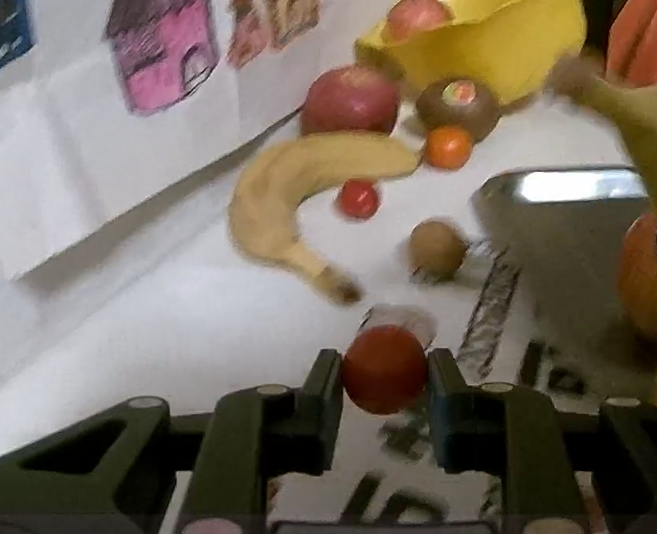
Q: From the camera's viewpoint, is the spot at (553, 390) closer in than the spot at (183, 17)?
A: Yes
Q: I'd like the distance from the camera to the spot at (245, 231). Use a full sentence.
A: In this image, the depth of the spot at (245, 231) is roughly 297 mm.
Q: Tell which is farther away: the spot at (176, 332) or the spot at (265, 247). Use a full sentence.
A: Between the spot at (176, 332) and the spot at (265, 247), the one lying at greater depth is the spot at (265, 247).
Q: Figure out whether the spot at (214, 258) or the spot at (368, 438) is nearer the camera. Use a full sentence.
A: In this photo, of the spot at (368, 438) and the spot at (214, 258), the one closer to the camera is the spot at (368, 438).
